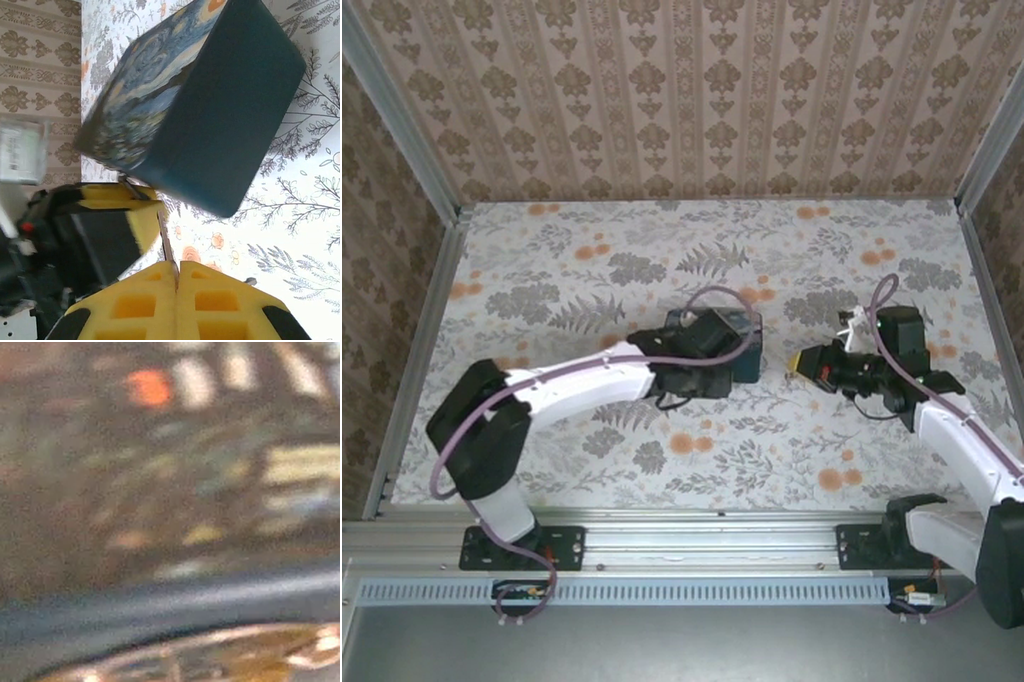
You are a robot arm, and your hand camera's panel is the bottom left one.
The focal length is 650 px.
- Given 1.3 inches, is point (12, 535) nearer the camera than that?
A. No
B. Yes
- A
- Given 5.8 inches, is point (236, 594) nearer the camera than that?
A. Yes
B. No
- A
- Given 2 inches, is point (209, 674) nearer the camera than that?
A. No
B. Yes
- A
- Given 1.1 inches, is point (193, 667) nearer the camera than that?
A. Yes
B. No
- B
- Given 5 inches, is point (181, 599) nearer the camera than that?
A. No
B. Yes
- B
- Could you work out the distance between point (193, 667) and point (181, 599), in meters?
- 0.012 meters.
